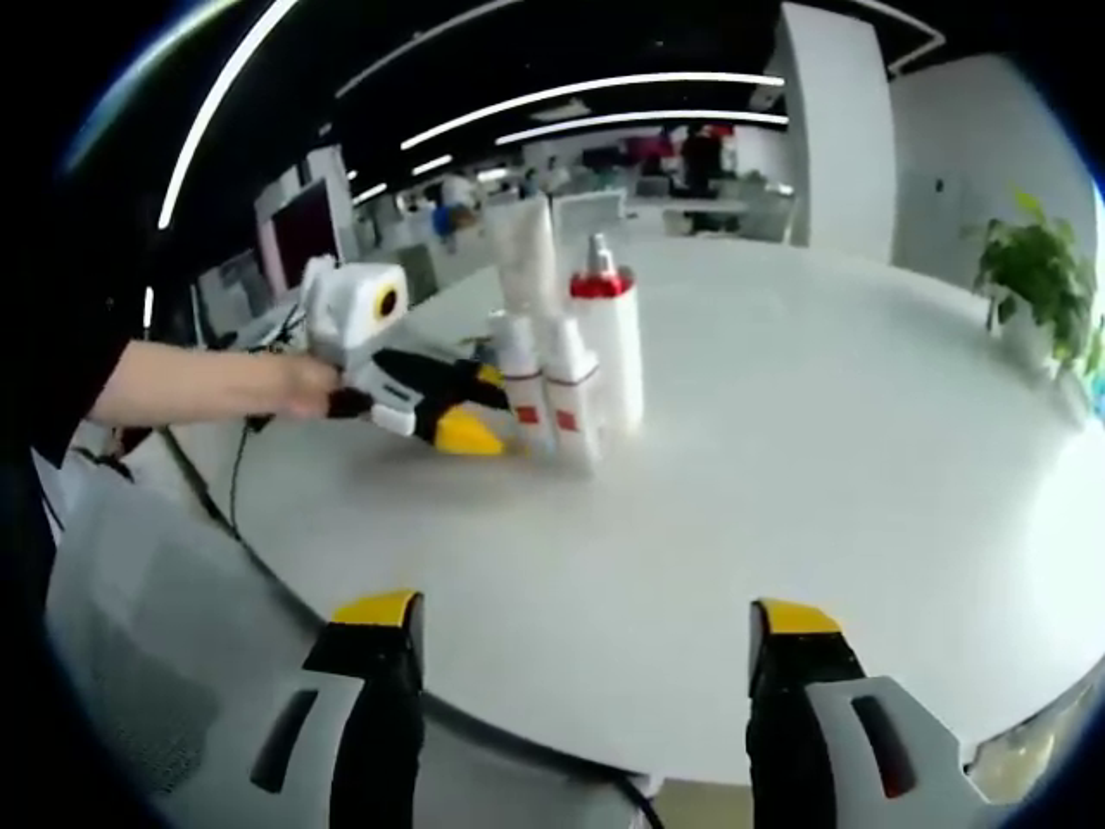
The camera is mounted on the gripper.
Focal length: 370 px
### how wide would u say the bottle at <570, 363> is
Tell me briefly.
Side to side, the width of the bottle at <570, 363> is about 0.028 m.

### How far is the bottle at <570, 363> from where the picture was taken? Tell me briefly.
In camera coordinates, the bottle at <570, 363> has a depth of 0.208 m.

